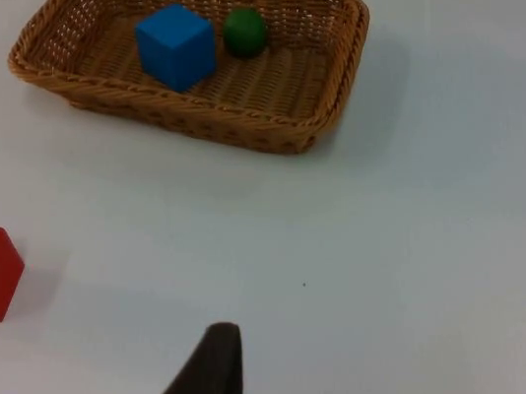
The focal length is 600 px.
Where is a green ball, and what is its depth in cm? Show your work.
Position in the image: (245, 32)
Endpoints: (245, 7), (245, 58)
Size in pixels = 58 - 7 = 51 px
Real size ~ 4.8 cm
Distance = focal length * real size / size in pixels = 600 * 4.8 / 51 = 56.5 cm
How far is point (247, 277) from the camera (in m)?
0.45
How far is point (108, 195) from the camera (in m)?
0.50
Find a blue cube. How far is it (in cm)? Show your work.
Position in the image: (175, 45)
Endpoints: (138, 49), (213, 44)
Size in pixels = sqrt((213 - 138)**2 + (49 - 44)**2) = 75 px
Real size ~ 7.1 cm
Distance = focal length * real size / size in pixels = 600 * 7.1 / 75 = 56.8 cm
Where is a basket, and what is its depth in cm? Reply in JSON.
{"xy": [280, 132], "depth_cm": 47.1}
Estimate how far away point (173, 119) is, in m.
0.52
